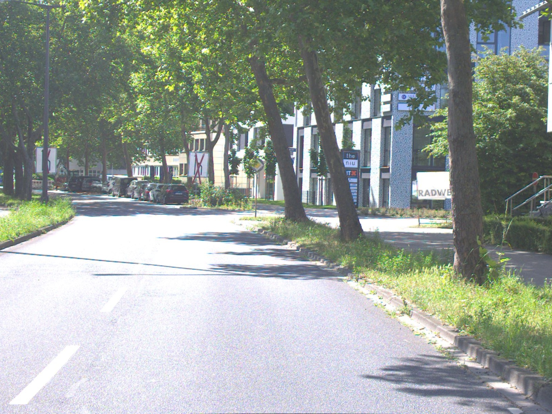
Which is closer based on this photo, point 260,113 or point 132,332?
point 132,332

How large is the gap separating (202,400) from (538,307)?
245 inches

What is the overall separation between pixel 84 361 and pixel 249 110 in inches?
1276

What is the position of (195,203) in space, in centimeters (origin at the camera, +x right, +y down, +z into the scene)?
(-510, -21, 7533)

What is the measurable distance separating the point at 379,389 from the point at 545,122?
4350 centimetres

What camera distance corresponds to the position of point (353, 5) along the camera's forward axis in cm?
2579

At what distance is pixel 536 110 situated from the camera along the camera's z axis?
50875 millimetres

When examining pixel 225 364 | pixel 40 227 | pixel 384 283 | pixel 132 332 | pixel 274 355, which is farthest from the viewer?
pixel 40 227

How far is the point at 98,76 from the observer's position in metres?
71.6

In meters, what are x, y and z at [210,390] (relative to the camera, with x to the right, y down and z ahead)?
(-0.51, 1.41, 9.12)

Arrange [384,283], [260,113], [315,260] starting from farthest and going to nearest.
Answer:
1. [260,113]
2. [315,260]
3. [384,283]

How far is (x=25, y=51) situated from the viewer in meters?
67.7

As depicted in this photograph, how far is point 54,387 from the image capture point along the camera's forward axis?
906 cm

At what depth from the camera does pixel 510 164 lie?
5236 centimetres

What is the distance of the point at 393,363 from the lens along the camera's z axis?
34.7 ft

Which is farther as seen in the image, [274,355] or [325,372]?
[274,355]

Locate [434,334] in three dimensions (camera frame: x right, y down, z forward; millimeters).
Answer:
(1725, 1381, 12853)

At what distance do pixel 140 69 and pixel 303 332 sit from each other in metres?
59.3

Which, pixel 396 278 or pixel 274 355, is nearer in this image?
pixel 274 355

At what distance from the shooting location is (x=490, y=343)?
431 inches

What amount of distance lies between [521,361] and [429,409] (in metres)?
1.64

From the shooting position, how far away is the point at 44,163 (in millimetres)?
74684

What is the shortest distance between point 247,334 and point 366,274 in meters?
6.63
